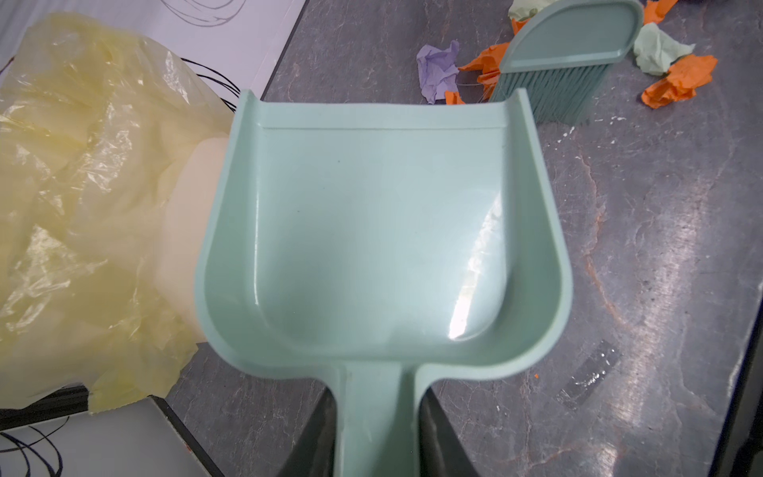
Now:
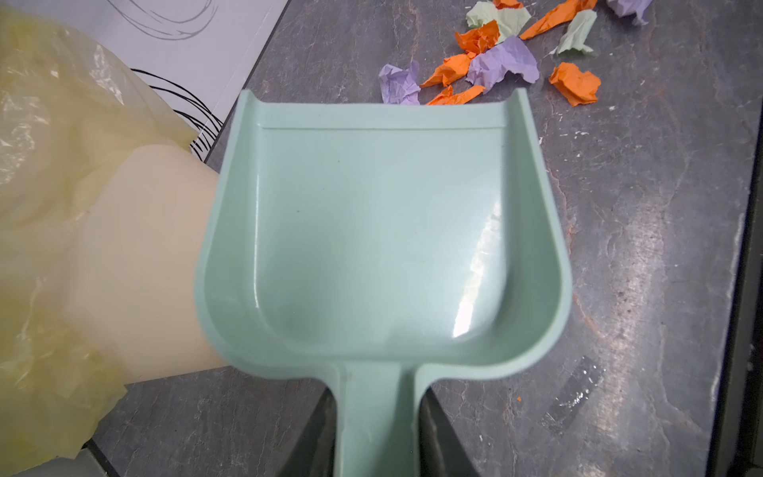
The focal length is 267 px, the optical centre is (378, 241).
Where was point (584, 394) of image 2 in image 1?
[600, 374]
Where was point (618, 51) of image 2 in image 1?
[667, 27]
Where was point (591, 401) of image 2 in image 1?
[607, 381]
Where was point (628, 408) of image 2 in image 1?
[642, 390]
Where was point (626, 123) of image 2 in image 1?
[668, 108]
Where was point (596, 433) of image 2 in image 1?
[609, 411]
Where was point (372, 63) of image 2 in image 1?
[401, 44]
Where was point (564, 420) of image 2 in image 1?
[578, 397]
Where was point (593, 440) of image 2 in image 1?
[606, 416]
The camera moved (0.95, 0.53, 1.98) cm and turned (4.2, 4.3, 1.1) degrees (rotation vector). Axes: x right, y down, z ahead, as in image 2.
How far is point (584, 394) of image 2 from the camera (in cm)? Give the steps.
In image 1: (600, 374)
Lens distortion: small, but non-square pixels can throw off triangulation
Depth ≈ 23.6 cm
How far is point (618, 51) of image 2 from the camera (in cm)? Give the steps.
In image 1: (667, 27)
Lens distortion: small, but non-square pixels can throw off triangulation
Depth ≈ 31.0 cm
